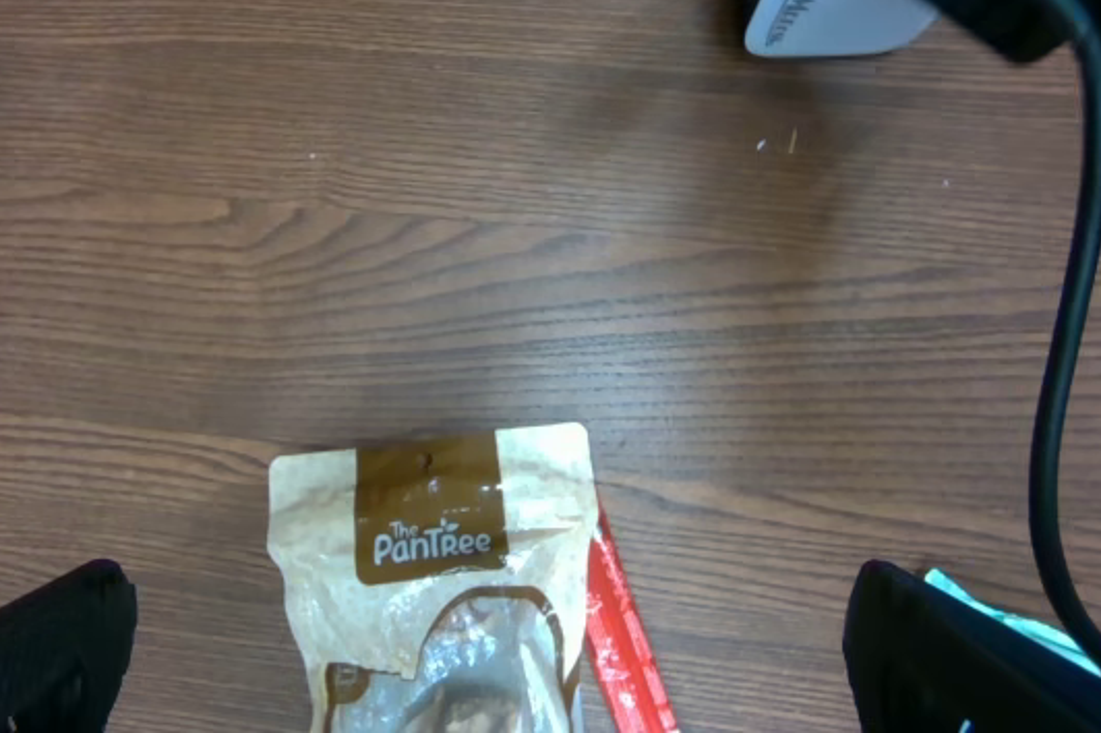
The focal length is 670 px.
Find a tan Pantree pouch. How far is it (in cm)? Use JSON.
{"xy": [429, 537], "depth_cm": 30.6}
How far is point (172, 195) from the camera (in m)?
0.353
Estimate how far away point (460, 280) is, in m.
0.344
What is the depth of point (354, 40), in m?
0.360
